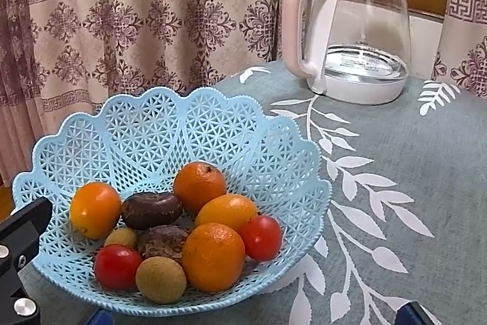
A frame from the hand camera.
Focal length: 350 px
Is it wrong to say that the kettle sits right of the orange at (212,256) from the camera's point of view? no
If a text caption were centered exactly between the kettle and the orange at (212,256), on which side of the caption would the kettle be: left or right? right
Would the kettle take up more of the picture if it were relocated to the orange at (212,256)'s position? yes
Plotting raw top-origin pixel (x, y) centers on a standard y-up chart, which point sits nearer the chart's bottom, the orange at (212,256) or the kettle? the kettle
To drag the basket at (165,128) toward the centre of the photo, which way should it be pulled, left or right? right
